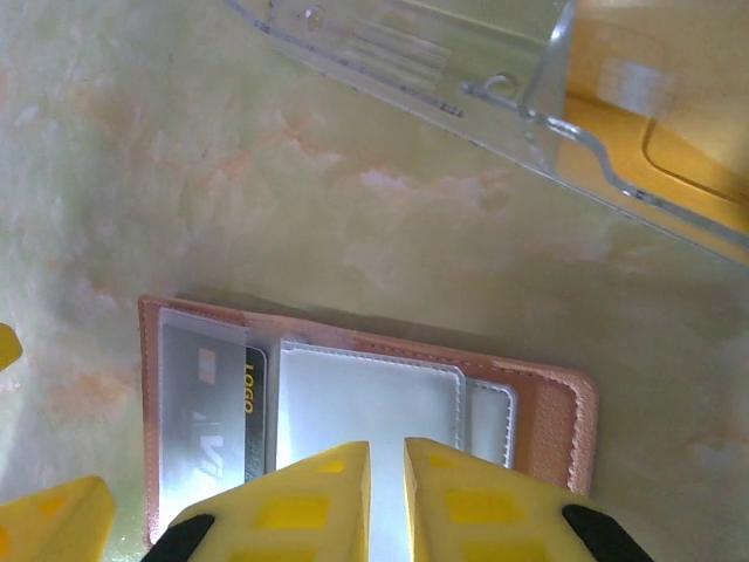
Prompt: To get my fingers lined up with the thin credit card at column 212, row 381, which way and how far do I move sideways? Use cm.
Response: Left by 5.6 cm

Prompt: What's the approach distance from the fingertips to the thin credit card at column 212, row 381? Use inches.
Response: Approx. 2.0 in

